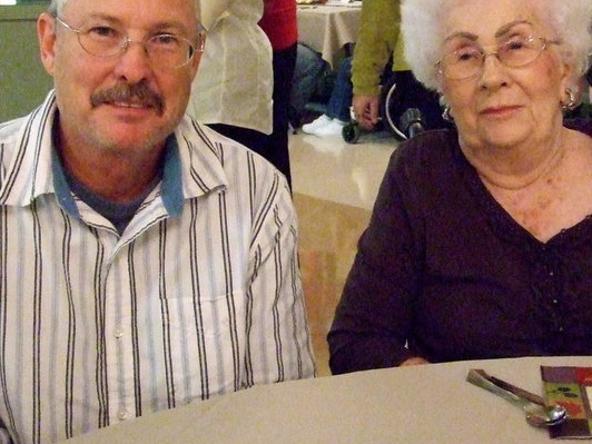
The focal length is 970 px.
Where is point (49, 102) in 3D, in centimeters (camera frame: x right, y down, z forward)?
(-35, -17, 139)

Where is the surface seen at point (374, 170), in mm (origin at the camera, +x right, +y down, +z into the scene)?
(425, -277, 5237)

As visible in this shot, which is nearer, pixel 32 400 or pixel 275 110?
pixel 32 400

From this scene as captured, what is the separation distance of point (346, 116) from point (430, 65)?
464 centimetres

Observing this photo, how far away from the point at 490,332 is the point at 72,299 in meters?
0.64

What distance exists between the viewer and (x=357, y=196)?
467 cm

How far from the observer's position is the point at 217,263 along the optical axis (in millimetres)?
1355

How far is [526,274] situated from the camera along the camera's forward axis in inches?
60.1

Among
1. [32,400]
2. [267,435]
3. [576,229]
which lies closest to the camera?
[267,435]

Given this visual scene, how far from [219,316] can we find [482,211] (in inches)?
19.6

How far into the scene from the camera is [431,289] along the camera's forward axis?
1589 millimetres

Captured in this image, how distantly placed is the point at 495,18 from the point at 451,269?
42cm

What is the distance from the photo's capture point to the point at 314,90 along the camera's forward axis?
22.0 ft

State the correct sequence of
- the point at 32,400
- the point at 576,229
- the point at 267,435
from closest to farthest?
the point at 267,435 < the point at 32,400 < the point at 576,229

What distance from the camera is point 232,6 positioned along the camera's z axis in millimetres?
2591

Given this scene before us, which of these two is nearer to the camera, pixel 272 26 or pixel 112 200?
pixel 112 200

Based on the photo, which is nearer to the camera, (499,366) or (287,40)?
(499,366)

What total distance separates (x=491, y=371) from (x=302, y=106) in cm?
548

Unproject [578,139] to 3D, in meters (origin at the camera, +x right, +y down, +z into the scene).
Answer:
(0.49, -0.14, 1.68)

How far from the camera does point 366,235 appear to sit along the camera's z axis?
164 centimetres

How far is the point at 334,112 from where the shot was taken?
6395 millimetres

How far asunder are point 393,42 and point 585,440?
1814 mm

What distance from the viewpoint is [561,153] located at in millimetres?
1655
